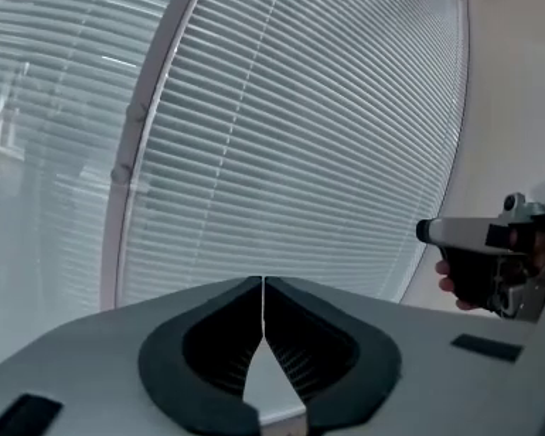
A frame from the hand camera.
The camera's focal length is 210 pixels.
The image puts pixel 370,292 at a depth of 819 mm.
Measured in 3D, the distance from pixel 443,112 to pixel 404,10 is 430 mm.
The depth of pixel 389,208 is 692 mm.
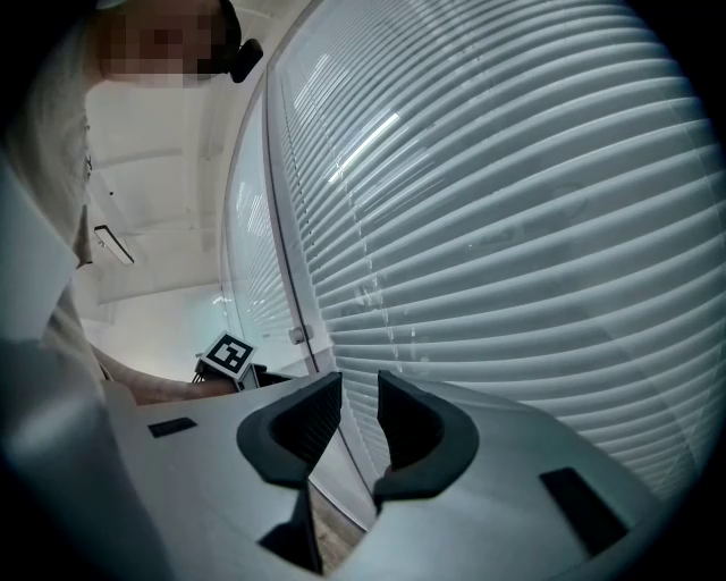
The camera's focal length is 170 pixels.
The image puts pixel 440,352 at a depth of 146 mm.
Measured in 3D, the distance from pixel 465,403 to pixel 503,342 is 82 mm.
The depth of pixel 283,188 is 313 mm.
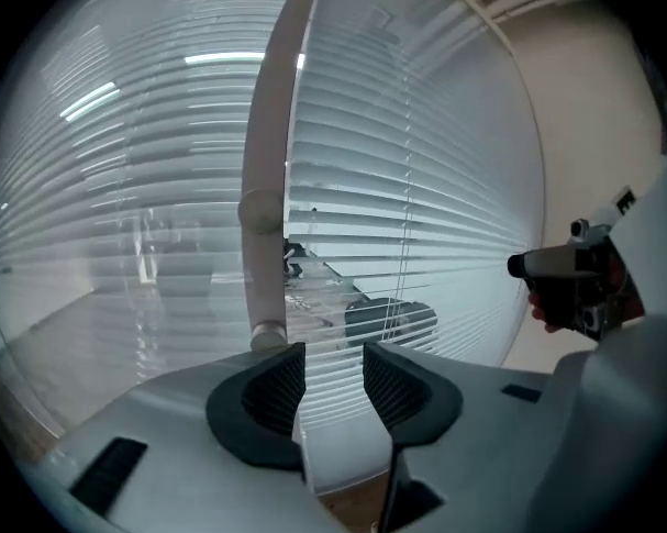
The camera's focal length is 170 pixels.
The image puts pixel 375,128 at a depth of 172 mm.
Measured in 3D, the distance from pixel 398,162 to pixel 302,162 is 130 mm.
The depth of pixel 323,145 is 161 mm.
